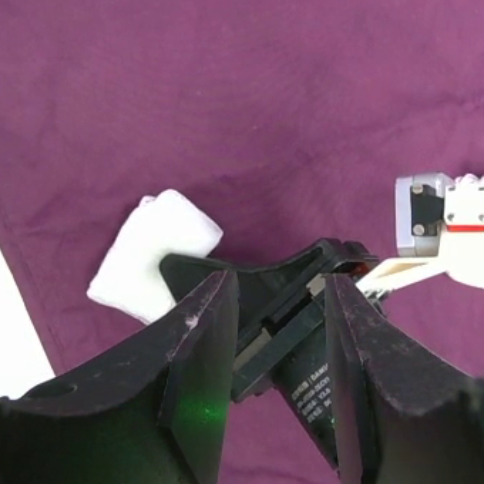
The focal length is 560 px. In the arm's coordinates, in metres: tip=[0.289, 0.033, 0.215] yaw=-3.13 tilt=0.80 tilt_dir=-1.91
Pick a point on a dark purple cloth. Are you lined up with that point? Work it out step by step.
Dark purple cloth: at (264, 43)
Going straight down, the gripper lands at: (183, 202)
Error right in the picture ≈ 0.052 m
Error up in the picture ≈ 0.093 m
Picture right, in the arm's axes = (cos(yaw), sin(yaw)) = (cos(-3.13), sin(-3.13)) = (-1.000, -0.012)
Picture up, in the arm's axes = (-sin(yaw), cos(yaw)) = (0.012, -1.000)
Move = error right × picture right + error up × picture up = 0.052 × (-1.000, -0.012) + 0.093 × (0.012, -1.000) = (-0.051, -0.094) m
New position = tip + move = (0.289, 0.033) + (-0.051, -0.094) = (0.238, -0.061) m
Length of the move = √((-0.051)² + (-0.094)²) = 0.107 m
Lined up (within 0.02 m)? 0.107 ≥ 0.02, so no
